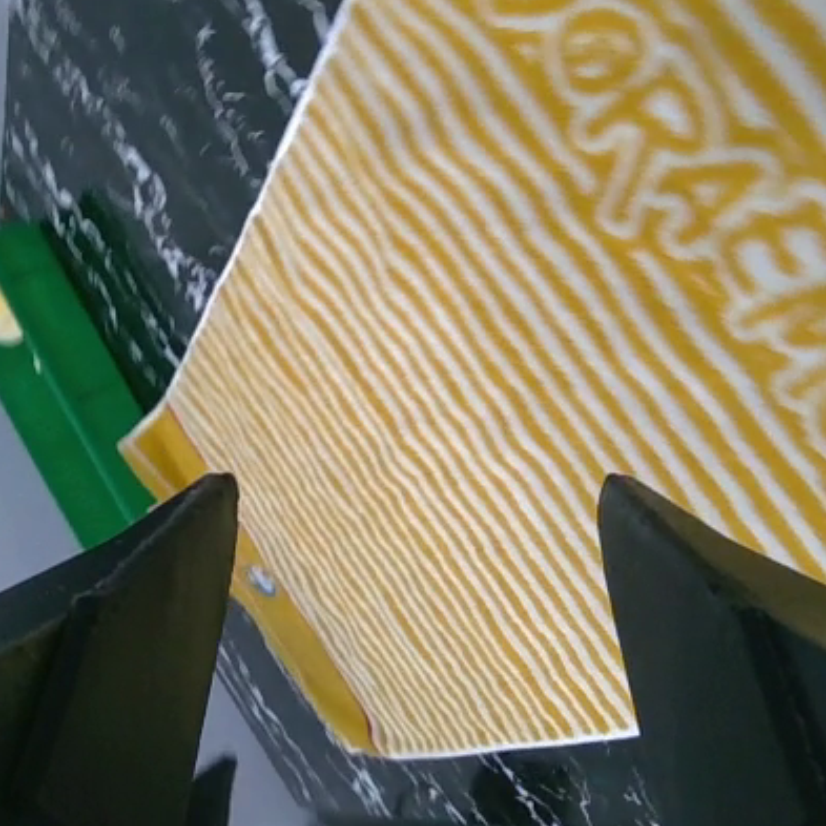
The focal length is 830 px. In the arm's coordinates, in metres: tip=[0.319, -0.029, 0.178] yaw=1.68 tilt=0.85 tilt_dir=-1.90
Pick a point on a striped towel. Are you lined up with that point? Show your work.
Striped towel: pixel (682, 175)
Spot straight below the gripper: (814, 242)
Offset right in the picture ≈ -0.046 m
Offset up in the picture ≈ 0.011 m
Picture right, in the arm's axes = (cos(yaw), sin(yaw)) = (cos(1.68), sin(1.68)) = (-0.109, 0.994)
Picture up, in the arm's axes = (-sin(yaw), cos(yaw)) = (-0.994, -0.109)
Move = offset right * picture right + offset up * picture up = -0.046 * (-0.109, 0.994) + 0.011 * (-0.994, -0.109) = (-0.006, -0.047) m
New position = tip + move = (0.319, -0.029) + (-0.006, -0.047) = (0.313, -0.076) m
Distance to move = sqrt((-0.006)^2 + (-0.047)^2) = 0.047 m
Lined up (within 0.02 m)? 0.047 >= 0.02, so no
